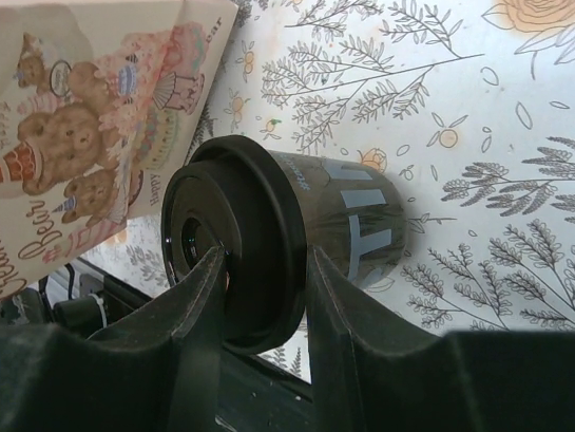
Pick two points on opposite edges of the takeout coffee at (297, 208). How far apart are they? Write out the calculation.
Physical size ≈ 11.5 cm
Edges: (171, 279), (370, 168)
Size in the image = √((370 − 171)² + (279 − 168)²) = 228 px
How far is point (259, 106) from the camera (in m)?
0.310
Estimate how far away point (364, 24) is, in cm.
24.0
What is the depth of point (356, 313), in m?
0.088
